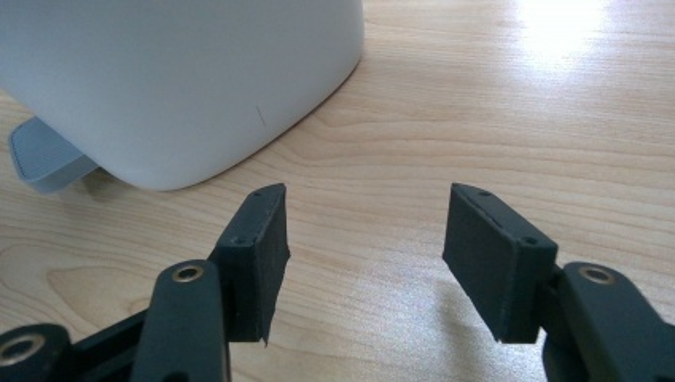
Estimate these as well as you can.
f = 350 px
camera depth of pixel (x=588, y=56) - 18.2 centimeters.
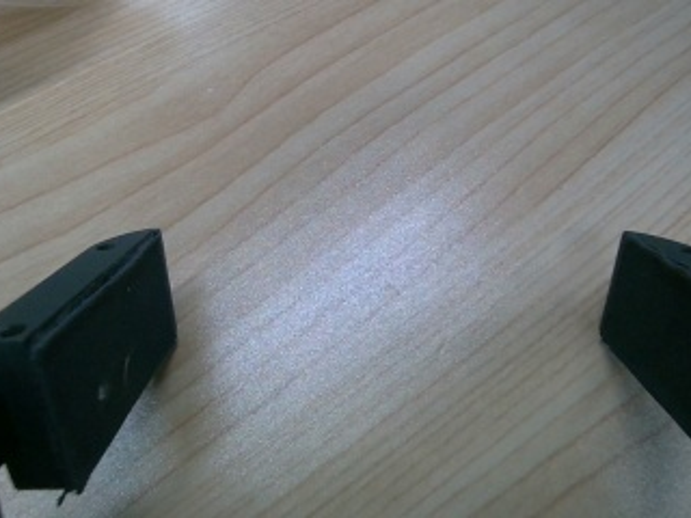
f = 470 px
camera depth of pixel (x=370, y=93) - 12.3 centimeters.
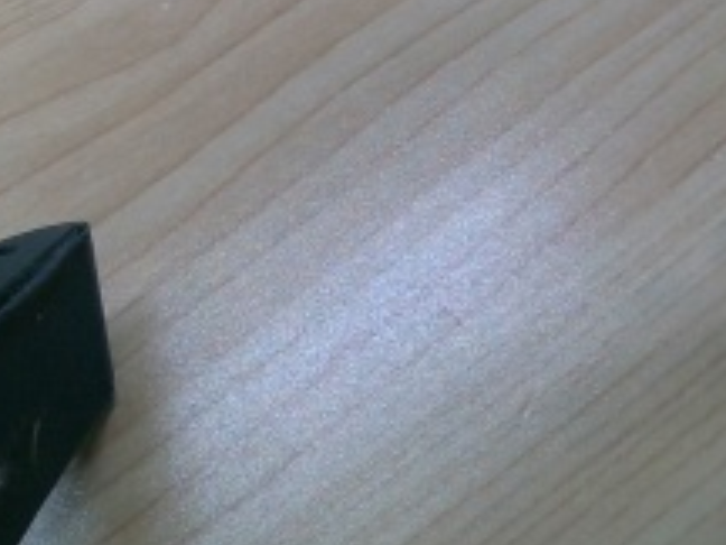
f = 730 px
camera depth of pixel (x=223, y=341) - 10.1 centimeters.
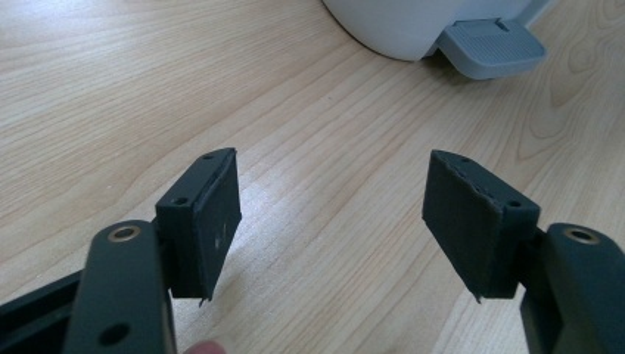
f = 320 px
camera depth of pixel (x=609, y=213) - 19.0 centimeters.
